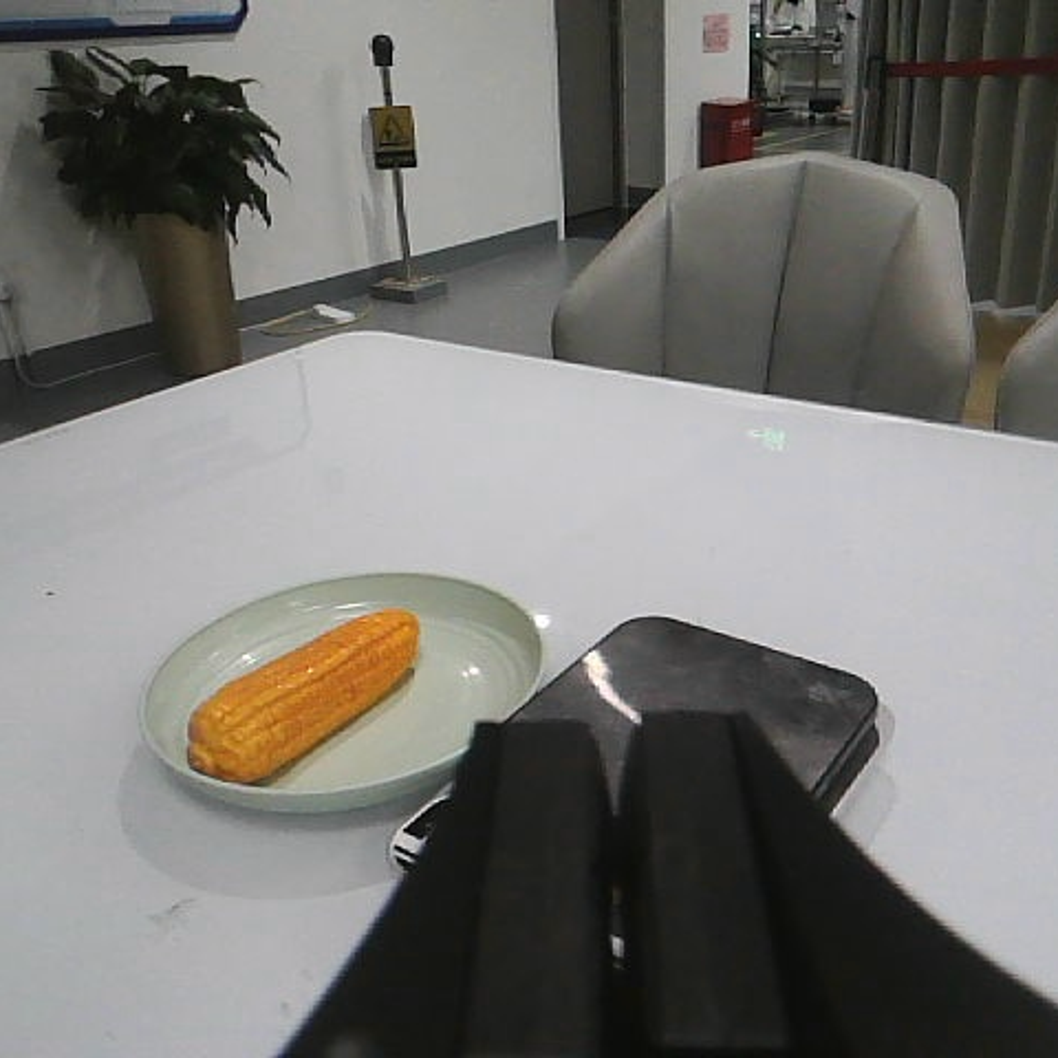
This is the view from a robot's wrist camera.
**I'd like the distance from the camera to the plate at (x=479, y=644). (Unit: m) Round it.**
approx. 0.59 m

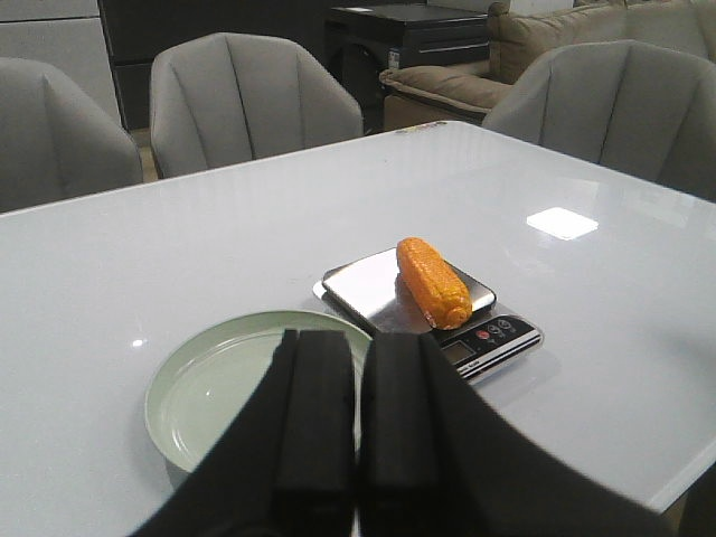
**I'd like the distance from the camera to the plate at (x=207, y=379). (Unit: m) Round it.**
approx. 0.47 m

